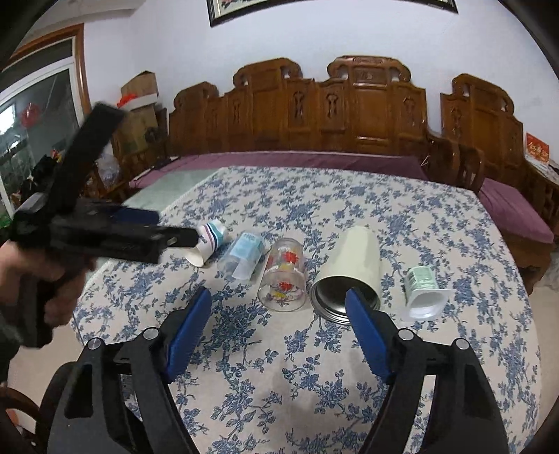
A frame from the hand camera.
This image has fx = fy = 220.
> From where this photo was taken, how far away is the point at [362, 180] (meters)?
The point at [362, 180] sits about 0.618 m away.
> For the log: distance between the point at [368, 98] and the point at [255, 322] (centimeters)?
That's roughly 132.5 cm.
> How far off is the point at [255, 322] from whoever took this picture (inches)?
Estimated at 11.5 in.
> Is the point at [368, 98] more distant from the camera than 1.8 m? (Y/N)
N
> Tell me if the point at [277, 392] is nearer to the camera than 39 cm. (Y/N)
Y
